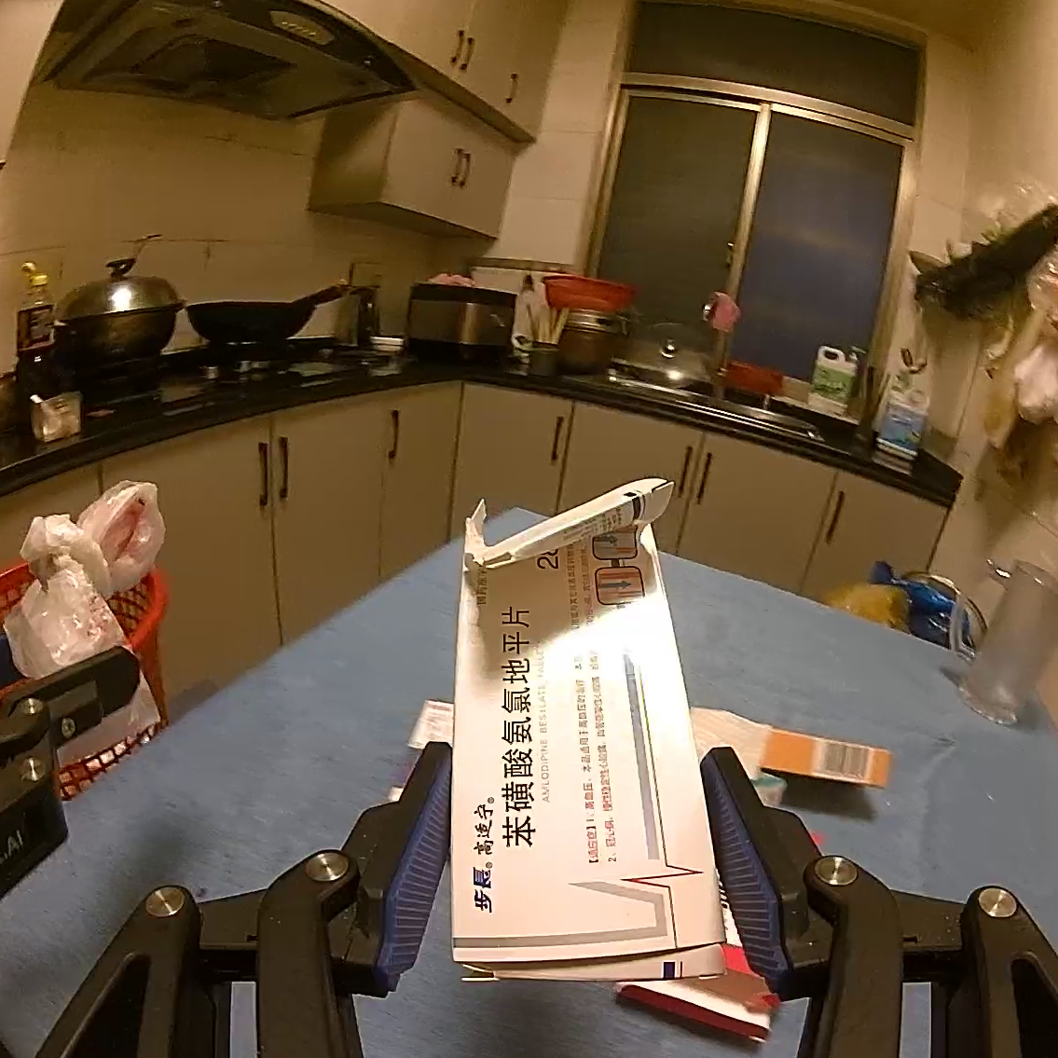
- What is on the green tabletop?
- The tabletop is blue, with several small boxes and a clear pitcher on it.
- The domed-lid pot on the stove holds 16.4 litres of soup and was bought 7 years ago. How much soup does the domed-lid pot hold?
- 16.4 litres
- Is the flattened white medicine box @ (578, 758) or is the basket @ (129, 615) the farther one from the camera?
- The basket is further.
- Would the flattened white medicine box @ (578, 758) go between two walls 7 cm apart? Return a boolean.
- True
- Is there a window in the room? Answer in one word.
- Yes
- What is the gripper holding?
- A white medicine box.
